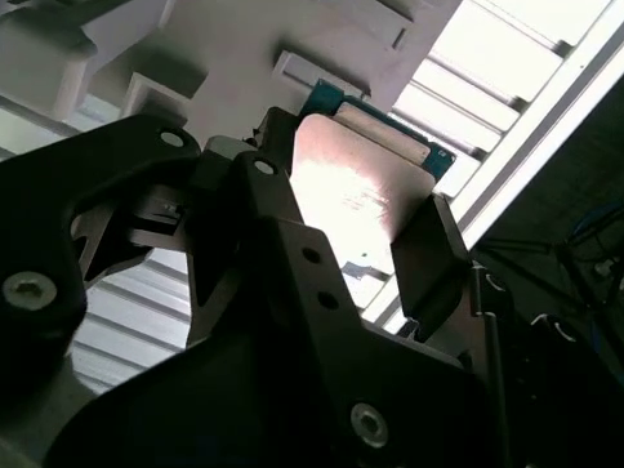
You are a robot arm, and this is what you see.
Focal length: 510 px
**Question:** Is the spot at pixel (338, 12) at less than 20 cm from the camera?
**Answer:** No.

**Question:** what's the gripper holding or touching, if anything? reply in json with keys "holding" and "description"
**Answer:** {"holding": true, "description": "a flat, shiny metal-topped square piece with rounded corners and a green edge, like a computer chip"}

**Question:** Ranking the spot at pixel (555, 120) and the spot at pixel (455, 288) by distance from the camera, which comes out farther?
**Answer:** spot at pixel (555, 120)

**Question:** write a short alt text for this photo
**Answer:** a black robot gripper holds a shiny, chip-like square above a pale grey ridged surface.

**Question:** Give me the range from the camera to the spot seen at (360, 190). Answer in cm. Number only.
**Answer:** 14.3

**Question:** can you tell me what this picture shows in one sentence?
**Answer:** it's a close-up from a robot's wrist camera, with black gripper fingers around a shiny metal-topped square over a light grey moulded surface, and a dark area off to the right.

